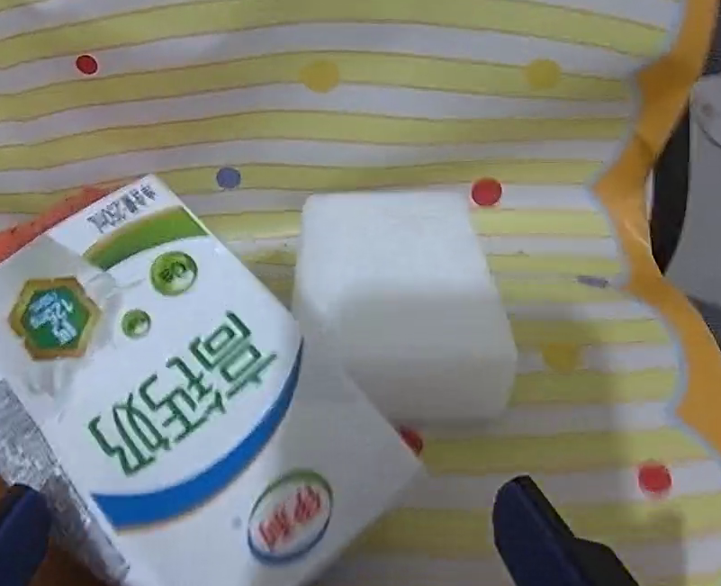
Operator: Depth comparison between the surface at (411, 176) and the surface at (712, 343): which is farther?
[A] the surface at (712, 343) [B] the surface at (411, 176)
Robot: [B] the surface at (411, 176)
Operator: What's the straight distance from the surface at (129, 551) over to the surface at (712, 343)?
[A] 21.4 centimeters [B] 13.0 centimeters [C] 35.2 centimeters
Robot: [A] 21.4 centimeters
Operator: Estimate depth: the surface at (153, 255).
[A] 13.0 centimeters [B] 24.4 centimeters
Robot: [A] 13.0 centimeters
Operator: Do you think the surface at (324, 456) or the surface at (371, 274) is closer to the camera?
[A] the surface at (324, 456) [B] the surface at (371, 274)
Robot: [A] the surface at (324, 456)
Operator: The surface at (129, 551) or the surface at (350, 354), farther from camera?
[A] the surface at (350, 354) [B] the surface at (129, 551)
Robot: [A] the surface at (350, 354)
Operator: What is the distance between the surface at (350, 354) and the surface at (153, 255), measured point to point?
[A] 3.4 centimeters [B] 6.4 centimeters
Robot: [B] 6.4 centimeters
